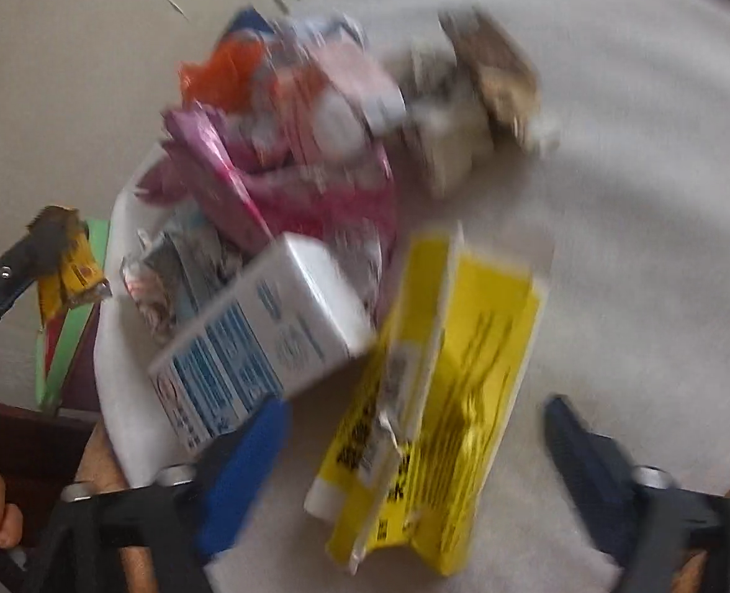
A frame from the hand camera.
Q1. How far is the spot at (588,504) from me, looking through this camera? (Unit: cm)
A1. About 6.7 centimetres from the camera.

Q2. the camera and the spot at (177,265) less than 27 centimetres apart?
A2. Yes.

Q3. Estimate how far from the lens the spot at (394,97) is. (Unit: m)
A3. It's roughly 0.159 metres from the lens.

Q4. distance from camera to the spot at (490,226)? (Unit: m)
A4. I'd estimate 0.166 metres.

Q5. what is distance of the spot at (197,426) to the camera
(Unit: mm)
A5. Looks like 162 millimetres.

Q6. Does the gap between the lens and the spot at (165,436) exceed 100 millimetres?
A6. Yes.

